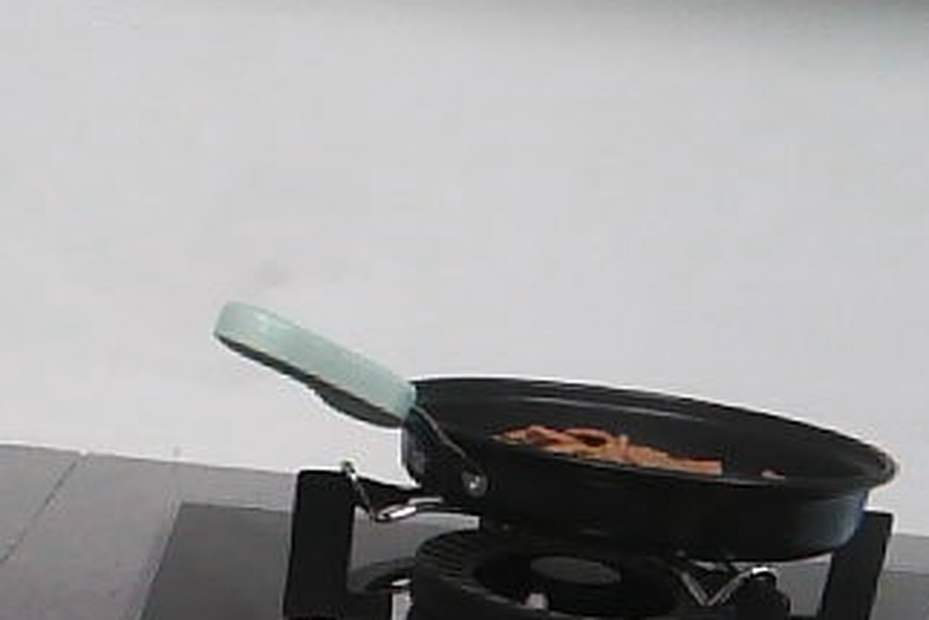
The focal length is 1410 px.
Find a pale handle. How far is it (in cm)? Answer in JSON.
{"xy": [310, 361], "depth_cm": 38.3}
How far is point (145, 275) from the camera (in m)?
0.72
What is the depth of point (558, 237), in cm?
71.5
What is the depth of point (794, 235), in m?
0.72
